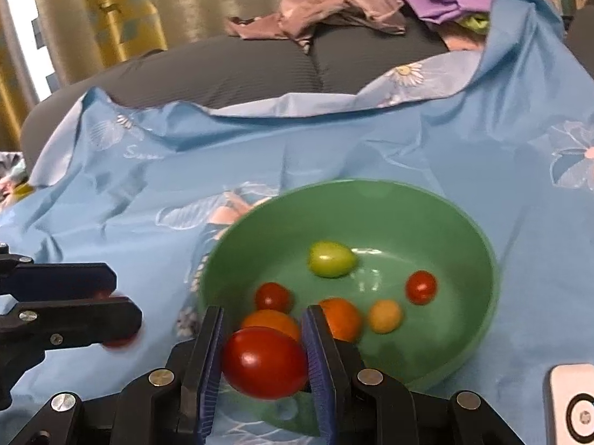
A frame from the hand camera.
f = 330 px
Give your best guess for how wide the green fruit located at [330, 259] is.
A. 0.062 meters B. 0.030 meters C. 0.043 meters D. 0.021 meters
C. 0.043 meters
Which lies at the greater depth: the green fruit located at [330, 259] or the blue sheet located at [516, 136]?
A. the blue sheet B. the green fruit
A. the blue sheet
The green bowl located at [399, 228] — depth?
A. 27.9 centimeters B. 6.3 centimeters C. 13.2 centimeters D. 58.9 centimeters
A. 27.9 centimeters
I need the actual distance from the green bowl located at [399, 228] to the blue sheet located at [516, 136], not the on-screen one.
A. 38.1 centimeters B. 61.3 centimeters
A. 38.1 centimeters
